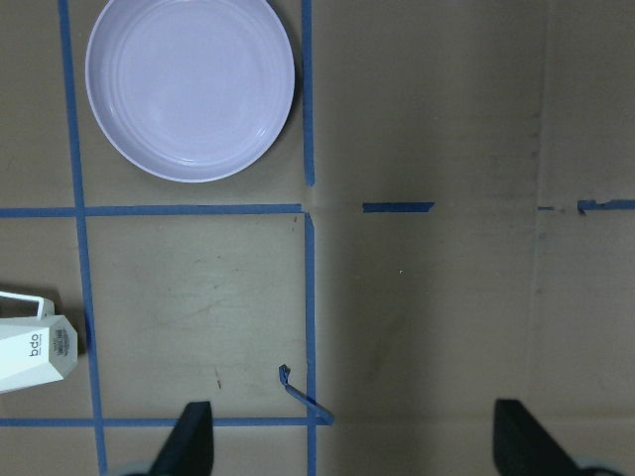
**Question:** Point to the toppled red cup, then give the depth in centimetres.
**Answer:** Not in view.

